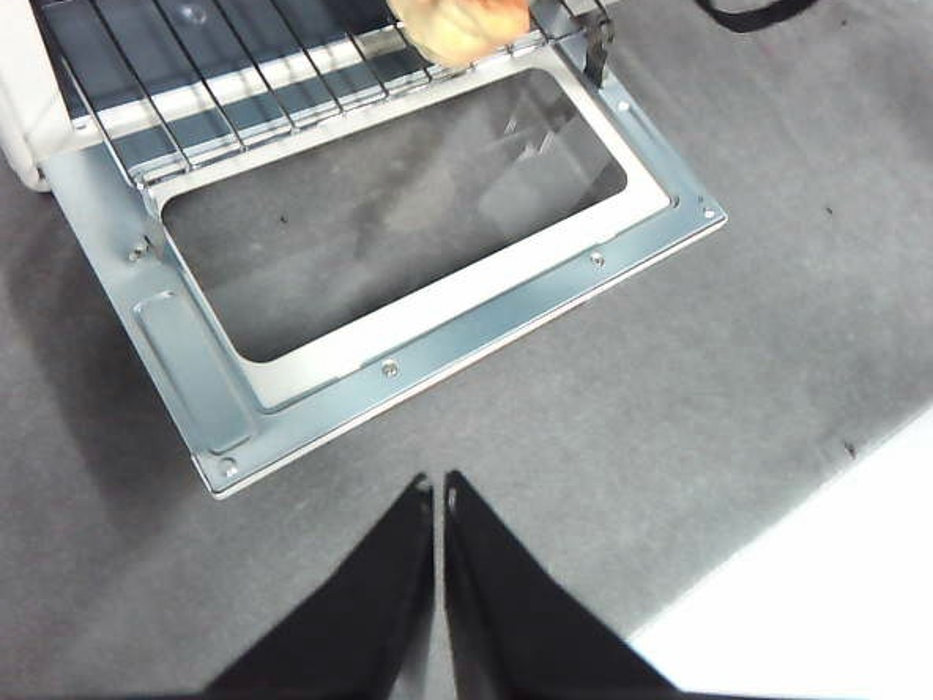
How far across, left or right, is the bread near (454, 5) from the jaws? (Unit: cm)
-> right by 0.6 cm
Teleop check: in the wrist view, should I jog up or down to line up with the bread near (454, 5), and how far?
(A) down by 9.0 cm (B) up by 9.0 cm
-> B
Along the gripper's pointing direction, would the bread near (454, 5) lie beyond a 13 cm advance?
(A) No (B) Yes
-> B
